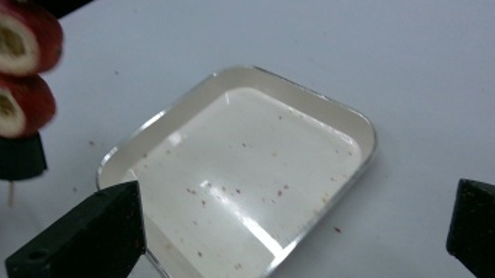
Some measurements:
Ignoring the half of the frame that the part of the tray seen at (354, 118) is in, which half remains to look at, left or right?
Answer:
left
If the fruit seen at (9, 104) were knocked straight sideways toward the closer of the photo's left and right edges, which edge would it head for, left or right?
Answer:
left
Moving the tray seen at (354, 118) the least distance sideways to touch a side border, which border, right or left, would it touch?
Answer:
right
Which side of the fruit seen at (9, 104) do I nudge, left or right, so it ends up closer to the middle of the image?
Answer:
left
